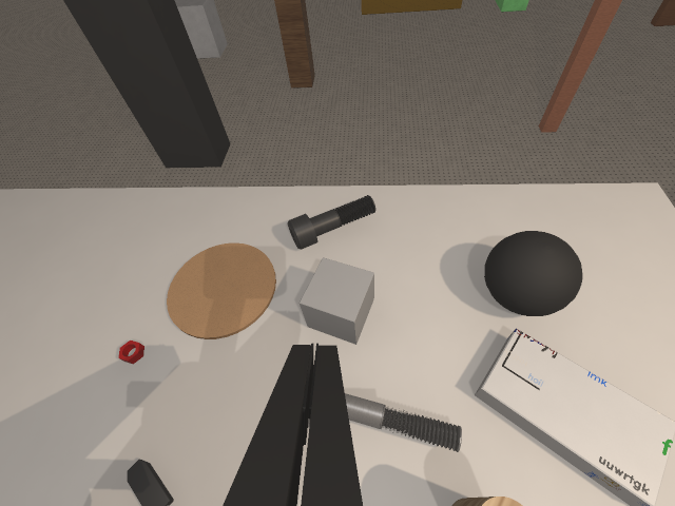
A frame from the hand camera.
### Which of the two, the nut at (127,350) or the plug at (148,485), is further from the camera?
The nut.

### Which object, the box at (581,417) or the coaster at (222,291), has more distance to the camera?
The coaster.

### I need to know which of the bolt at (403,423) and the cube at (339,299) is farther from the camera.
The cube.

